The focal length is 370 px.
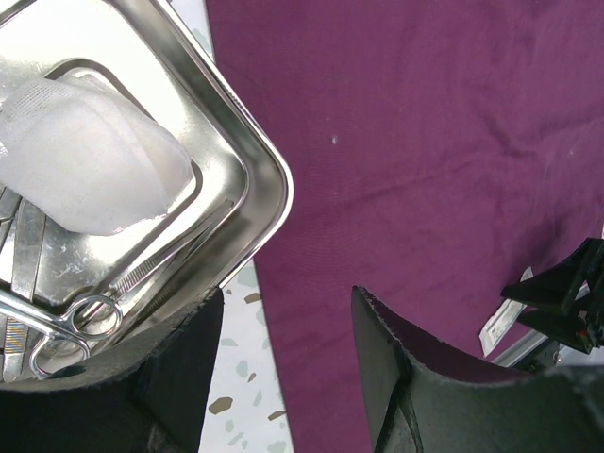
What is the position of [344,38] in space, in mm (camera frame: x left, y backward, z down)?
(-26, -254, -133)

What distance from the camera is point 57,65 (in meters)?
0.175

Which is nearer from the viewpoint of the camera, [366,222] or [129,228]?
[129,228]

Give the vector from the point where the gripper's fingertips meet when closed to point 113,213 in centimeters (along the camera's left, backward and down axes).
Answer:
(9.3, -4.2, -3.3)

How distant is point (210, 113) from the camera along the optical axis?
0.711 ft

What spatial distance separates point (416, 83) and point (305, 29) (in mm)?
111

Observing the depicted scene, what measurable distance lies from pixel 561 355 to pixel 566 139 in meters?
0.380

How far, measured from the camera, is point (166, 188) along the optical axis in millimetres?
196

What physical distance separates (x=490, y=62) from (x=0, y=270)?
403mm

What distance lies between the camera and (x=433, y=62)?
0.304 metres

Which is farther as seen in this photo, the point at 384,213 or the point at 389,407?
the point at 384,213

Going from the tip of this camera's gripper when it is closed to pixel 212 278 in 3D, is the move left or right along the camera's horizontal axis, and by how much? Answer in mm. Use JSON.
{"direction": "left", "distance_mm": 46}

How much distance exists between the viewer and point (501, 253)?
44.8cm

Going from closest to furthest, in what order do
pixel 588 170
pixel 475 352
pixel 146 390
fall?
pixel 146 390 < pixel 475 352 < pixel 588 170

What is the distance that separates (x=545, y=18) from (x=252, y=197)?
0.360m

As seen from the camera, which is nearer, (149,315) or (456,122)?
(149,315)

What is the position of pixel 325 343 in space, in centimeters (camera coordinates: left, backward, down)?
(-1.5, -32.2, 9.9)

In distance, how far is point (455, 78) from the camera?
323 mm

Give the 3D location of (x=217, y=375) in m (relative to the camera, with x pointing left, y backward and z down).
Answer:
(0.067, -0.273, 0.108)

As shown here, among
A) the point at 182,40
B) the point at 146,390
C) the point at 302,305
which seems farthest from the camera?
the point at 302,305

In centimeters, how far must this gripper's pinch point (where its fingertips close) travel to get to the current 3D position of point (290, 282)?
13.7

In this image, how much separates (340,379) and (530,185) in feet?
1.059

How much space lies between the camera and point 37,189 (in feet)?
0.528

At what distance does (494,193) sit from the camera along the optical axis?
1.326 feet

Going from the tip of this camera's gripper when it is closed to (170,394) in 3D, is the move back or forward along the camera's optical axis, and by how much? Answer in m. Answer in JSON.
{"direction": "back", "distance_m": 0.061}

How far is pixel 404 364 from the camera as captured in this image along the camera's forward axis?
7.5 centimetres

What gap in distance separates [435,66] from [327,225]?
16.3cm
